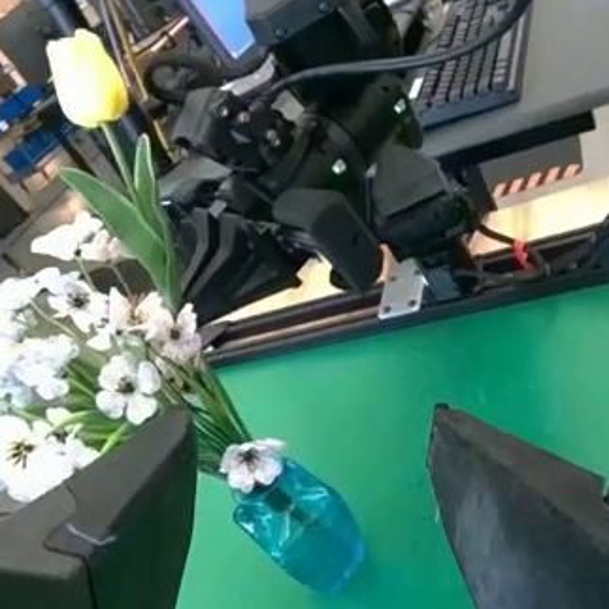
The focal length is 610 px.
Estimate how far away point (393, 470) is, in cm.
54.9
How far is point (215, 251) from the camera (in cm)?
40.1
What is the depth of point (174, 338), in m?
0.32
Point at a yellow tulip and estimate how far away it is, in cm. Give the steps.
Location: (87, 78)
Edge pixels: (68, 38), (105, 123)
Size in the image = √((105 - 68)² + (123 - 38)²) = 93 px
Physical size ≈ 4.7 cm
Depth = focal length · physical size / size in the image = 610 · 4.7 / 93 = 30.8 cm
